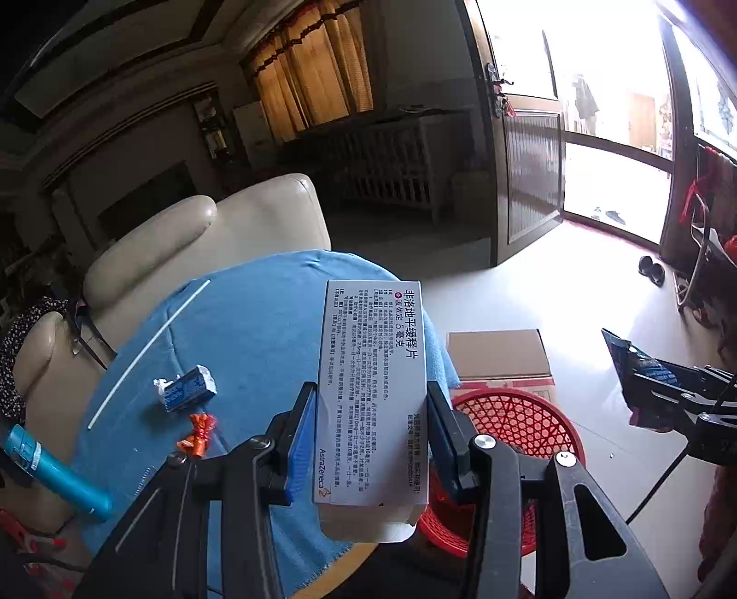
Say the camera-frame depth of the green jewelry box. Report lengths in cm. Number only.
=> can't see any green jewelry box
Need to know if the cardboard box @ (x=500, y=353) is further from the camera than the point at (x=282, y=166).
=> no
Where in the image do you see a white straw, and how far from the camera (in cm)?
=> (x=140, y=355), 54.9 cm
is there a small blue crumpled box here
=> yes
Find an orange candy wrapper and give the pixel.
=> (x=198, y=436)
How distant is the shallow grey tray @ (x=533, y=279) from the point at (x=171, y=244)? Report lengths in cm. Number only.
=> not in the image
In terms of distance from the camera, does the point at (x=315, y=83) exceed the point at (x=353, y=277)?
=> yes
